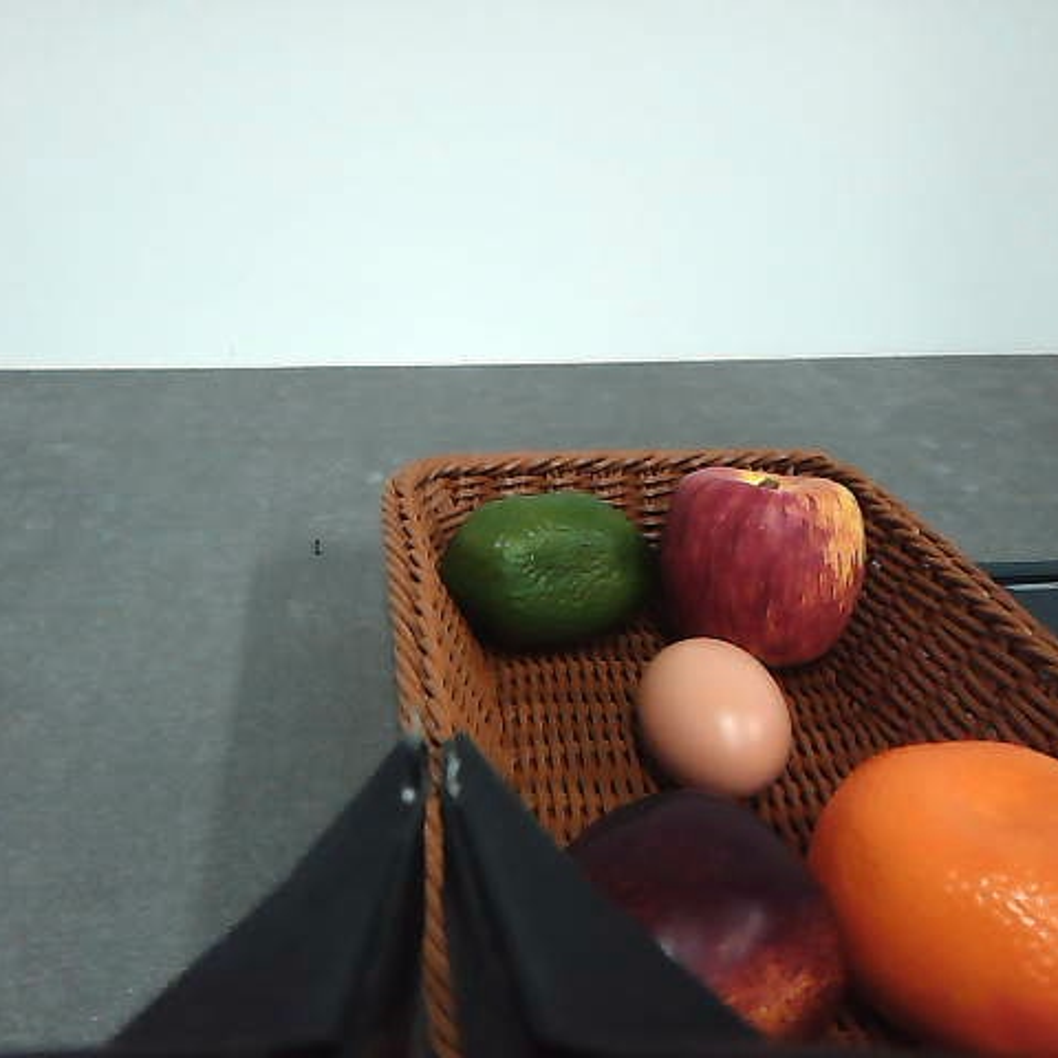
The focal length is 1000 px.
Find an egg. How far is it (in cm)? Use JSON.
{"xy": [713, 715], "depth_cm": 29.5}
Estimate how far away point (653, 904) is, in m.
0.20
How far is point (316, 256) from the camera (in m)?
0.70
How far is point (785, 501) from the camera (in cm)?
34.7
